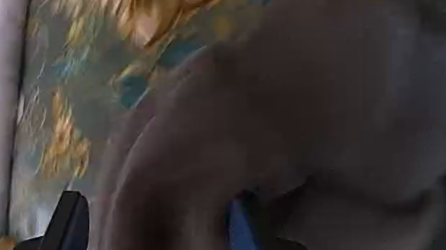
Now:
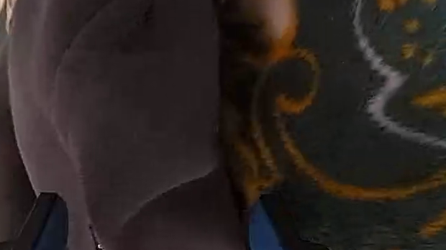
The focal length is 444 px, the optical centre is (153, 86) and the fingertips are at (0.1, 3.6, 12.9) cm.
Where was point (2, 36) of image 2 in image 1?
[107, 28]
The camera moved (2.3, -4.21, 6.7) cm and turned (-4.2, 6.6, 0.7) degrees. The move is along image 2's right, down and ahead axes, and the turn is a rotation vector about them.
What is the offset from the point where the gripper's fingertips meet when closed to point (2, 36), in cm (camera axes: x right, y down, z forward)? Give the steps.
Match in image 1: (107, 28)
Lens distortion: too large to triangulate
Depth by eye: about 29.7 cm
Right of the camera: about -10.6 cm
Down from the camera: about -3.5 cm
From the fingertips = (right, down, depth) - fingertips = (-10.6, -3.5, 29.7) - (0.1, 3.6, 12.9) = (-10.7, -7.1, 16.8) cm
Would the fingertips close on that exact spot? no
